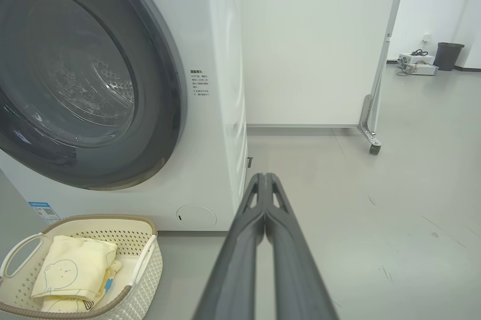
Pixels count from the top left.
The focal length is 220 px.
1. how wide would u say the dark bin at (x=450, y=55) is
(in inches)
about 8.8 inches
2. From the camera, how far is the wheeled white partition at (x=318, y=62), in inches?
about 36.2 inches
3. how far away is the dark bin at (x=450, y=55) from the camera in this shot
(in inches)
about 87.5 inches
